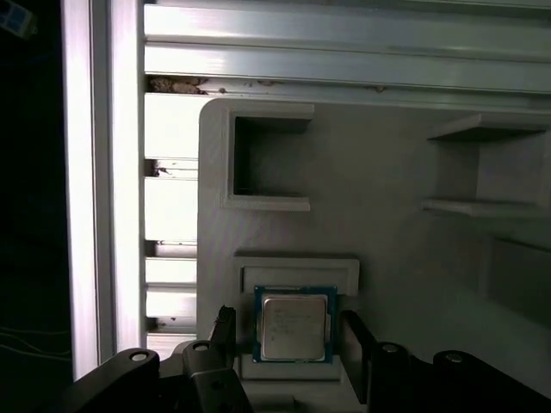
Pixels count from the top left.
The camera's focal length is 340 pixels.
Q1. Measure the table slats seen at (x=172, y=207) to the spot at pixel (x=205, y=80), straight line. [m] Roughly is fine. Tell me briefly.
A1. Somewhere around 0.06 meters.

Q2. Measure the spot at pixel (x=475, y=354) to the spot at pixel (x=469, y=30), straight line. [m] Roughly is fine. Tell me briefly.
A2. Somewhere around 0.16 meters.

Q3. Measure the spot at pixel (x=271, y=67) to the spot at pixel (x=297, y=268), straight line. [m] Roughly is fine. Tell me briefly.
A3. Somewhere around 0.10 meters.

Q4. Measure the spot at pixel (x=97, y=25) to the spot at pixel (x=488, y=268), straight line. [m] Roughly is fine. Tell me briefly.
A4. Somewhere around 0.22 meters.

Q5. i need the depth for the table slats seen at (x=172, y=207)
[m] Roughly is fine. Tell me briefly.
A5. Close to 0.17 meters.

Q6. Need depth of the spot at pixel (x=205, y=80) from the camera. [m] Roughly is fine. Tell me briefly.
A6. Depth: 0.17 meters.

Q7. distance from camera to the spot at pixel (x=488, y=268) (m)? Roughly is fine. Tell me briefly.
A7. 0.17 meters from the camera.

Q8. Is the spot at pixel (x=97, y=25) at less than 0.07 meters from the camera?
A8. no

